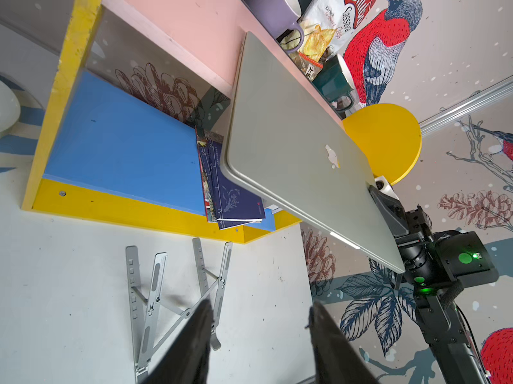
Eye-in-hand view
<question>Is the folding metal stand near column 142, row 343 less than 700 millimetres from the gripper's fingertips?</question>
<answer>Yes.</answer>
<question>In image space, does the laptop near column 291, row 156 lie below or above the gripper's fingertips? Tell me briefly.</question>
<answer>In the picture, the laptop near column 291, row 156 is above the gripper's fingertips.</answer>
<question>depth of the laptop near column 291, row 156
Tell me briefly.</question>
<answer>189 millimetres, roughly.</answer>
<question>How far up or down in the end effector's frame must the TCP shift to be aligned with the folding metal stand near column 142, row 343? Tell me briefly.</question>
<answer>It's 315 millimetres down.</answer>
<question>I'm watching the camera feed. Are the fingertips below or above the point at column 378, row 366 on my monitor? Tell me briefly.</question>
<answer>In the photo, the fingertips are above the point at column 378, row 366.</answer>
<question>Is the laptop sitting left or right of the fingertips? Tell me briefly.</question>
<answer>Easy: right.</answer>
